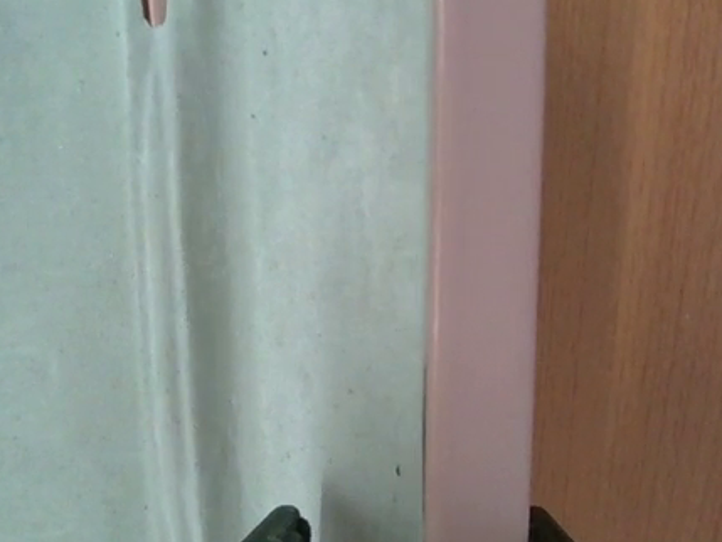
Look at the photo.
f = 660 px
Q: Give the depth of point (x=665, y=202) relative to the camera.
A: About 14.9 centimeters.
Q: Could you work out the distance between point (x=42, y=79) and point (x=239, y=414)?
A: About 6.7 centimeters.
Q: Guess how far point (x=330, y=288) is from the lens.
A: About 10.0 centimeters.
